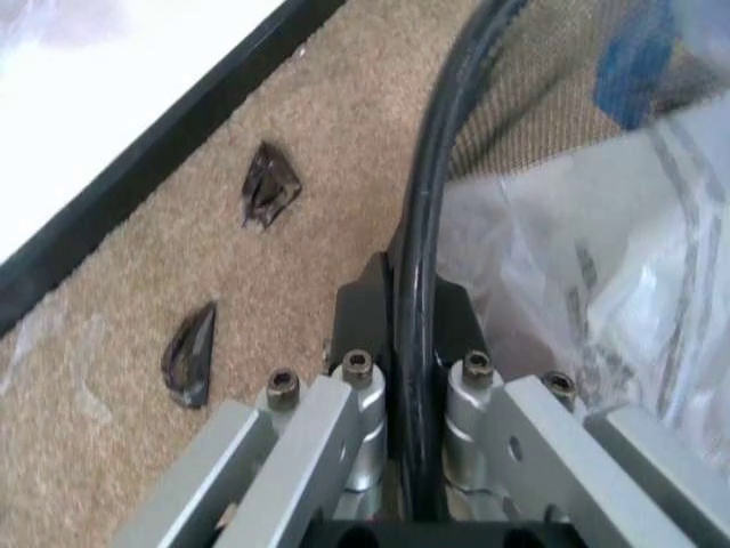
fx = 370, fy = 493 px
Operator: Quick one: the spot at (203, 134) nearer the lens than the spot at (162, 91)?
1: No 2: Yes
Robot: 1
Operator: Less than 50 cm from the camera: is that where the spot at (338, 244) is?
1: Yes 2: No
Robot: 1
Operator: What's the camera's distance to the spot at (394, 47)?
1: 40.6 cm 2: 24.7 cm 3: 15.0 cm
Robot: 1
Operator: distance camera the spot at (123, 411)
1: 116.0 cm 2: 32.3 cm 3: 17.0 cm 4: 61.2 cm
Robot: 2
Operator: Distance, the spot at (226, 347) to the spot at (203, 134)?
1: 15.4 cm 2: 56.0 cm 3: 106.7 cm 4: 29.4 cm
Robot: 1
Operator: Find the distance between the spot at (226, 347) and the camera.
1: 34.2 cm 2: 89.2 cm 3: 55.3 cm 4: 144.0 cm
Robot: 1
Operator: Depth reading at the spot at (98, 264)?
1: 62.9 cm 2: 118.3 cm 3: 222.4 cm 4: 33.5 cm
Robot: 4
